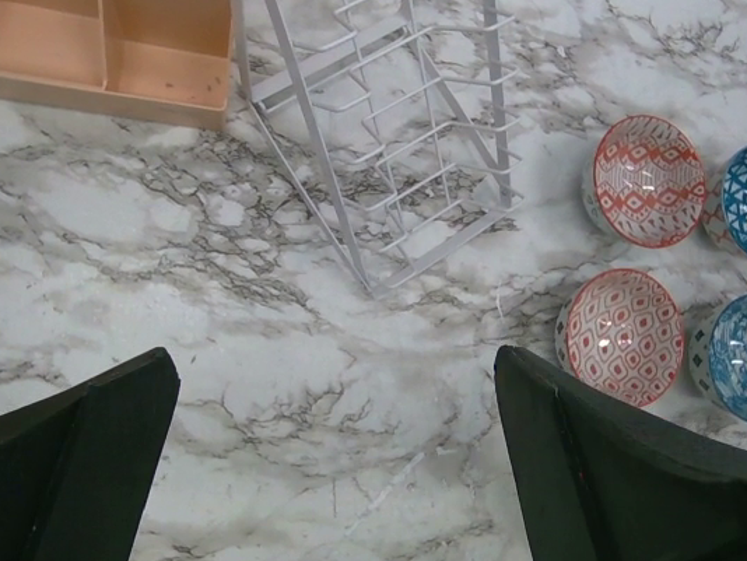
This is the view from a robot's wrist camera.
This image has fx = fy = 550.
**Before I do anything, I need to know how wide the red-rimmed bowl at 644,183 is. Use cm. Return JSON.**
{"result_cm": 10.4}

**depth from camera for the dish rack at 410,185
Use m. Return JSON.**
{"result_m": 0.477}

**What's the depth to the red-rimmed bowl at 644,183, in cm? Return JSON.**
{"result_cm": 52.4}

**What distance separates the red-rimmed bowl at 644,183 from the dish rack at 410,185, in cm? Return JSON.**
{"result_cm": 23.5}

